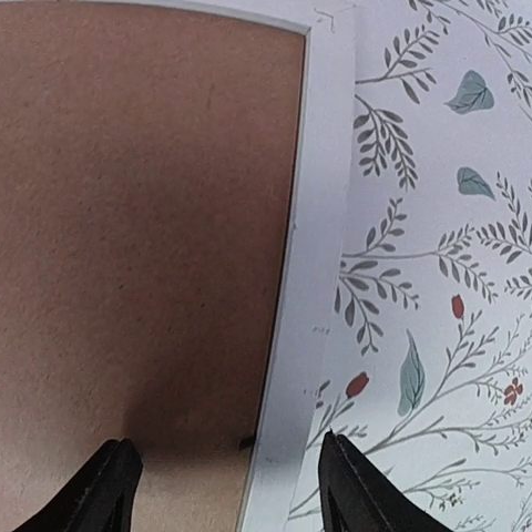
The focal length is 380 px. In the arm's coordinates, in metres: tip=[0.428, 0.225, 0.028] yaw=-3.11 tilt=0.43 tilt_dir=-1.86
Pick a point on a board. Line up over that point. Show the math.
Board: at (73, 223)
Where the gripper would land: (219, 437)
Offset right in the picture ≈ -0.039 m
Offset up in the picture ≈ 0.064 m
Picture right, in the arm's axes = (cos(yaw), sin(yaw)) = (cos(-3.11), sin(-3.11)) = (-1.000, -0.032)
Picture up, in the arm's axes = (-sin(yaw), cos(yaw)) = (0.032, -1.000)
Move = offset right × picture right + offset up × picture up = -0.039 × (-1.000, -0.032) + 0.064 × (0.032, -1.000) = (0.041, -0.063) m
Goal = tip + move = (0.428, 0.225) + (0.041, -0.063) = (0.469, 0.162) m
Length of the move = √(0.041² + (-0.063)²) = 0.075 m
Already lined up (within 0.02 m)? 0.075 ≥ 0.02, so no
